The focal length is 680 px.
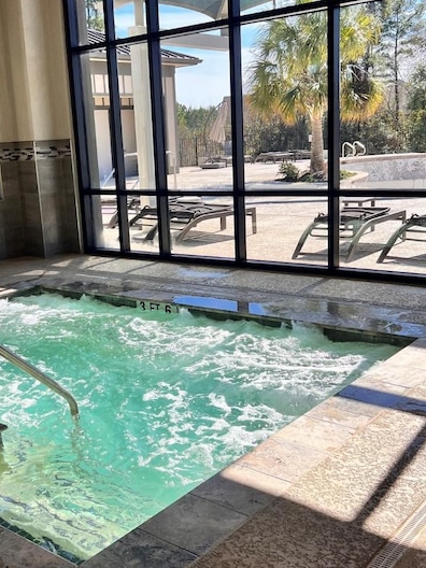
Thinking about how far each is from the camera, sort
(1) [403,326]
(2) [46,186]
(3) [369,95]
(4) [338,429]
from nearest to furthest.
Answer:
1. (4) [338,429]
2. (1) [403,326]
3. (3) [369,95]
4. (2) [46,186]

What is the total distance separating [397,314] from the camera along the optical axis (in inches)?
195

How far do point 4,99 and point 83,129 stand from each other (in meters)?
0.99

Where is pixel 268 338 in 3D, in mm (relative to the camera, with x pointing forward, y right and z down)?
(4899, 395, 391)

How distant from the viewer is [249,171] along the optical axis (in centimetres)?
673

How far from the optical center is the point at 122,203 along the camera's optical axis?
25.6 ft

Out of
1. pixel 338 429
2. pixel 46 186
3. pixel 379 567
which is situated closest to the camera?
pixel 379 567

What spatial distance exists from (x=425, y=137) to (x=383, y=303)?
1.53 metres

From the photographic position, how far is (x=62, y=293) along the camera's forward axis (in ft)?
20.8

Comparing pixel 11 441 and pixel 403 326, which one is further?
pixel 403 326

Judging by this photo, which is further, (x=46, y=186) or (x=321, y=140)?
(x=46, y=186)

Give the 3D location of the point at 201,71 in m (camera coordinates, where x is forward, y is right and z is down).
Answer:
(6.88, -0.12, -2.15)

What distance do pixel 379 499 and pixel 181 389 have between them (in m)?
1.93

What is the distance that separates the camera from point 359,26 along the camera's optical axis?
5892 mm

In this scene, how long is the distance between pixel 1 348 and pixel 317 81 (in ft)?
13.0

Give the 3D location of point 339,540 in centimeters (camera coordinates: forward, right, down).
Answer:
(227, 42, 85)

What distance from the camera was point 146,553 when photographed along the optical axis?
7.34 ft

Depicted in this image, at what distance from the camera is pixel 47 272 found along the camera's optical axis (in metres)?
7.13

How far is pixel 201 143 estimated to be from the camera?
23.0 feet

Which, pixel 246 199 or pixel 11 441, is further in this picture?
pixel 246 199

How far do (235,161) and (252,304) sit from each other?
6.19ft

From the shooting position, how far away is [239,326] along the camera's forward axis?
5157 millimetres

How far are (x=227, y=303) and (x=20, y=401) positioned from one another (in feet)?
6.39
